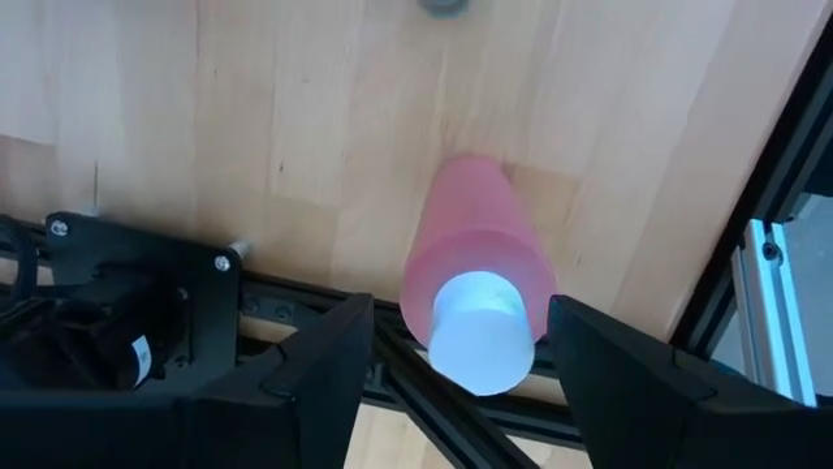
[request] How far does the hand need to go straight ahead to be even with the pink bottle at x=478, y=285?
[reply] approx. 0.2 in
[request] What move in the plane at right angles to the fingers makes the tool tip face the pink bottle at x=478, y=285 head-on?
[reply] 0.2 in to the right, 0.2 in up
